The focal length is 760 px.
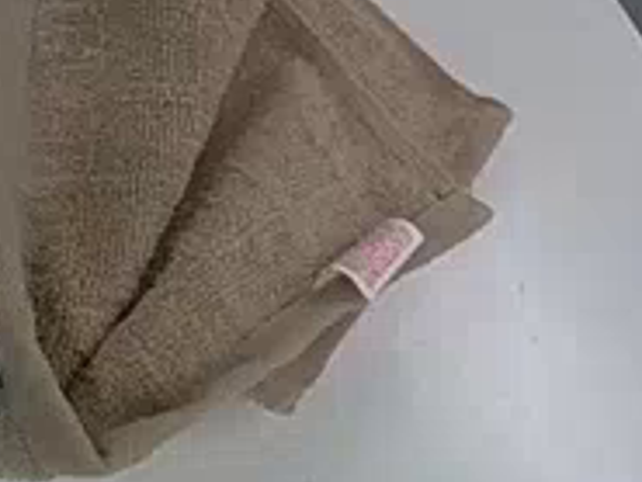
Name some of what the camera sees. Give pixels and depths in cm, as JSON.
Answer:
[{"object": "small white tag", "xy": [379, 258], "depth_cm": 26.0}]

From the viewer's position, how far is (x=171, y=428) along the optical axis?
0.711 feet

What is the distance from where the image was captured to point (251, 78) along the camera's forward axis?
26.3 centimetres

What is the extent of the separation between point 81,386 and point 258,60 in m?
0.125

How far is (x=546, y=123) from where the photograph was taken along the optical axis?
339 millimetres

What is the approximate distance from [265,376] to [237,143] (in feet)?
0.250

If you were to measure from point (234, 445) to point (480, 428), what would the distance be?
0.094 metres

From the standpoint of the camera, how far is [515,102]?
1.098 ft

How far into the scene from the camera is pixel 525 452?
287 millimetres

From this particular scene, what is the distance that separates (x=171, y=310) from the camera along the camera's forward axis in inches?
8.97

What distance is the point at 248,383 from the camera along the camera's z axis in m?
0.231

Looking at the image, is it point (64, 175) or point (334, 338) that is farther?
point (334, 338)

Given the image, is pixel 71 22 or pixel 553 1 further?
pixel 553 1

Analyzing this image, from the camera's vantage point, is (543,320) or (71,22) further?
(543,320)

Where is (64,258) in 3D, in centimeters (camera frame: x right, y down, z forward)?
(-7.7, 0.5, 22.2)

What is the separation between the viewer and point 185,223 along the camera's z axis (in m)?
0.239

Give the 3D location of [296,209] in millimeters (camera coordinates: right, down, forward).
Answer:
(-8, -11, 254)

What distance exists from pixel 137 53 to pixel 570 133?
203mm
